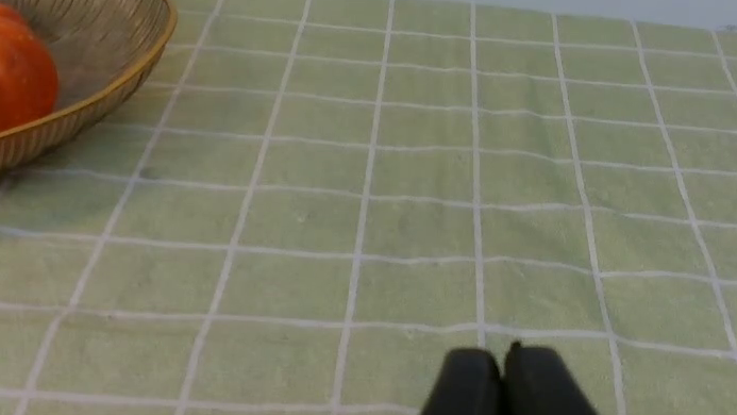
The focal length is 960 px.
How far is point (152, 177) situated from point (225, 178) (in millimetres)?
28

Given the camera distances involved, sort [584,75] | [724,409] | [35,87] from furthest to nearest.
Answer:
[584,75] > [35,87] > [724,409]

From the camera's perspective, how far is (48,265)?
0.351m

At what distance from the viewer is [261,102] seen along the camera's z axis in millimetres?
442

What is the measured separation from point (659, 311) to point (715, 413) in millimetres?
48

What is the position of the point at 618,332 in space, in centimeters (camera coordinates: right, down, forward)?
(8.7, 4.4, 33.3)

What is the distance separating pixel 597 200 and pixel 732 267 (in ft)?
0.201

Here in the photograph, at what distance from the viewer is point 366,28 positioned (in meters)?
0.508

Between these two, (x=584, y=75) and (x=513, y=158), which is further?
(x=584, y=75)

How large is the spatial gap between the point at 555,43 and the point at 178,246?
0.802ft

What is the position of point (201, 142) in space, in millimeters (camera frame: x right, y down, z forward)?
(-70, -28, 416)

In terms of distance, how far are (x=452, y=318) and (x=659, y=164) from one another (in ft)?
0.468

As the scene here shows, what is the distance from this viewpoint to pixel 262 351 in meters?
0.322

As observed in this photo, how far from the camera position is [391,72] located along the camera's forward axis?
0.471 m

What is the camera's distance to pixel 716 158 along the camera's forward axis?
1.394 ft

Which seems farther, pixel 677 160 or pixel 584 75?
pixel 584 75

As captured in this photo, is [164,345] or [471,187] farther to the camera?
[471,187]

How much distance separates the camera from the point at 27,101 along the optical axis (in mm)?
389

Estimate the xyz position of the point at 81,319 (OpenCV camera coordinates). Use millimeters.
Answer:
(-93, 37, 332)

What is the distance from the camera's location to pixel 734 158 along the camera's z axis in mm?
426

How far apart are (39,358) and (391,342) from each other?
0.361 feet

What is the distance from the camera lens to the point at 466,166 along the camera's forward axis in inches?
16.14

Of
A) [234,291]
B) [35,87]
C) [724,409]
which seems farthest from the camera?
[35,87]
